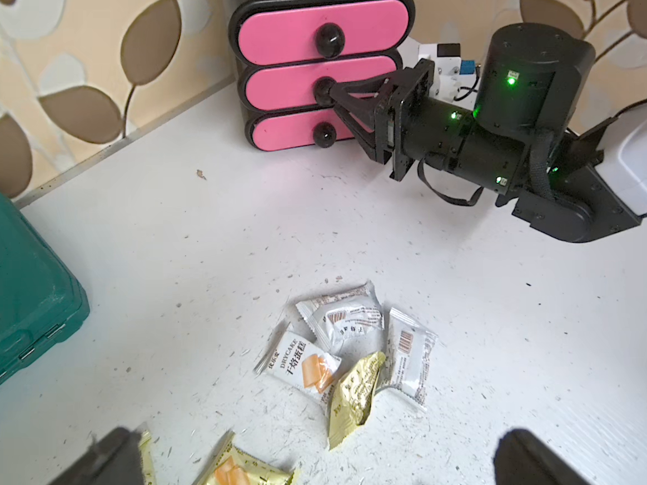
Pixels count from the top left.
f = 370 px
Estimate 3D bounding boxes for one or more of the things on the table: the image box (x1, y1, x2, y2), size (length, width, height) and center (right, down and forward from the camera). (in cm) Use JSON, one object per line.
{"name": "gold snack packet", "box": [329, 352, 385, 449], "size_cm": [7.8, 3.3, 3.7], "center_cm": [2.6, 13.1, 33.6]}
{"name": "white snack packet", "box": [255, 328, 341, 412], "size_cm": [7.3, 3.9, 2.4], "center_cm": [-2.2, 10.9, 35.4]}
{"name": "white snack packet", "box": [377, 308, 437, 408], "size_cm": [7.5, 4.8, 2.2], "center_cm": [8.1, 10.3, 36.4]}
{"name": "white snack packet", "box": [296, 281, 384, 353], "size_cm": [8.3, 5.4, 2.6], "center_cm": [2.1, 7.1, 37.8]}

